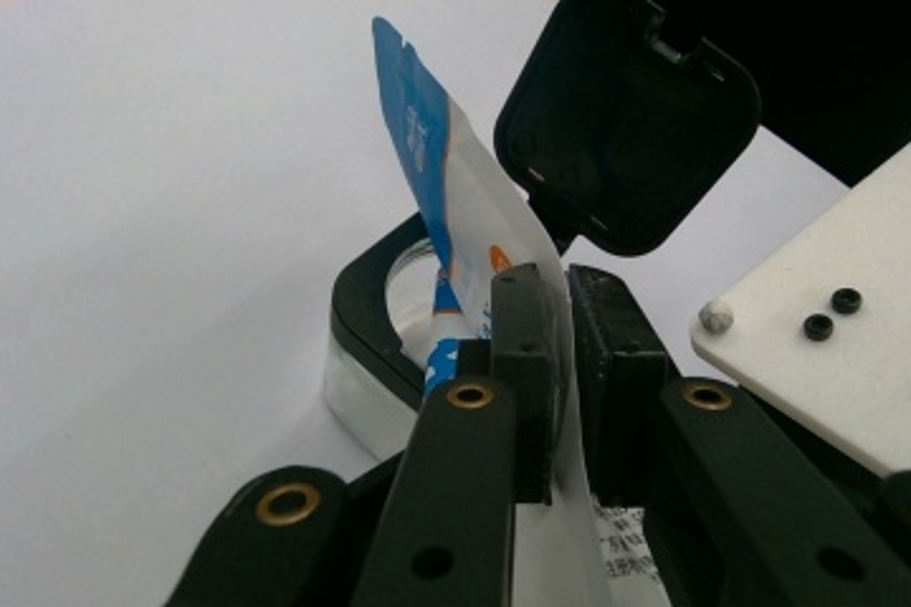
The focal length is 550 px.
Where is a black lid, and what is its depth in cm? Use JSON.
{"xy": [626, 125], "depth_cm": 17.6}
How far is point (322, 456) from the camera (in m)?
0.219
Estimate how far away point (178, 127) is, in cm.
28.2
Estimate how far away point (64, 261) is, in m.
0.228
